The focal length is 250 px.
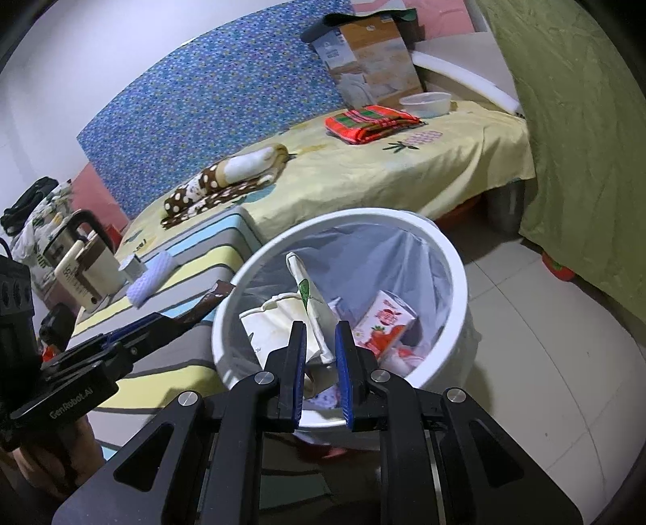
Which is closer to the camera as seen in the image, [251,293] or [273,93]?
[251,293]

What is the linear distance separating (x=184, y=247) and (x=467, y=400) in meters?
0.490

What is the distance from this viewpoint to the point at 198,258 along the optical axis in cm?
37.9

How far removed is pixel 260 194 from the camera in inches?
27.46

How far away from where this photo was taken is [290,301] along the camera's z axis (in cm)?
16.8

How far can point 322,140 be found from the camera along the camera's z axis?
2.974 ft

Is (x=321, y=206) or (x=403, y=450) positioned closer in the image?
(x=403, y=450)

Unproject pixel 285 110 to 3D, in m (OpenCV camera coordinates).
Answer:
(-0.179, -0.921, 1.245)

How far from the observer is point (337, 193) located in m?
0.564

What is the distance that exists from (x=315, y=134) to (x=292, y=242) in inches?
36.55

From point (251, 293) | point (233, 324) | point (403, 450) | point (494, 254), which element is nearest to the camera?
point (403, 450)

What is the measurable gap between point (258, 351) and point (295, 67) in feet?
4.990

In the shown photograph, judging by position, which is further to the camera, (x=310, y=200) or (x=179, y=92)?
(x=179, y=92)

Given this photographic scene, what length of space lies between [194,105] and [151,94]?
0.314 meters

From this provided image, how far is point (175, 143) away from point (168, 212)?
2.455ft

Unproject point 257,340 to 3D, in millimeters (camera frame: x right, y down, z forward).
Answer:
(-39, 48, 158)

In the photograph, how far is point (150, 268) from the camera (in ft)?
1.172

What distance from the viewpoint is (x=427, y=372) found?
0.133 m

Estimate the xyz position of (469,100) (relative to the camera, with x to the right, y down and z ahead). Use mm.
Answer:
(638, -695, 707)

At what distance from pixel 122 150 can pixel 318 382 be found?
5.911 feet

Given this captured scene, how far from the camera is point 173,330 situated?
149mm

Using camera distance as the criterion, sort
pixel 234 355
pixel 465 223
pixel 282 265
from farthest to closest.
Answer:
pixel 465 223 → pixel 282 265 → pixel 234 355

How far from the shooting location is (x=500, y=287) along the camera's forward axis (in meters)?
0.645
